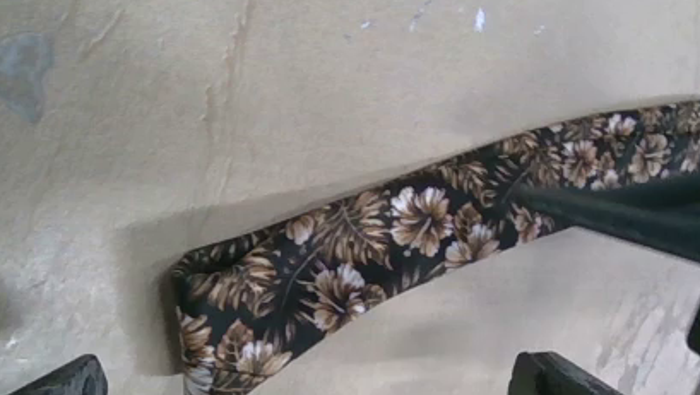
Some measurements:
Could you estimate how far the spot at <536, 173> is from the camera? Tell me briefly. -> 10.6 inches or so.
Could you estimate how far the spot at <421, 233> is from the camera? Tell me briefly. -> 9.0 inches or so.
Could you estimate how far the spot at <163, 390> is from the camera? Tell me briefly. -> 7.4 inches or so.
